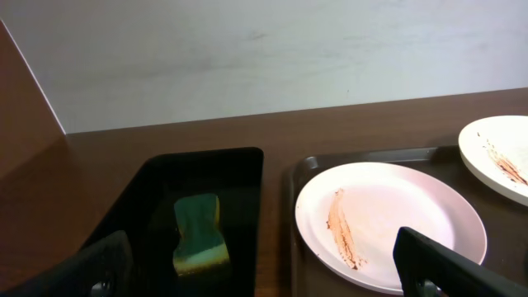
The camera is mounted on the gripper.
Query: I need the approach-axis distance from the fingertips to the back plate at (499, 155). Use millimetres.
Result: Approximately 251 millimetres.
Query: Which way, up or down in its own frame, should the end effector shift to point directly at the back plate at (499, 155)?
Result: The gripper should go down.
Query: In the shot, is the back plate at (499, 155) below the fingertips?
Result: No.
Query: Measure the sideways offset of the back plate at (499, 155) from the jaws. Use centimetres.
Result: That's 32.0 centimetres right.
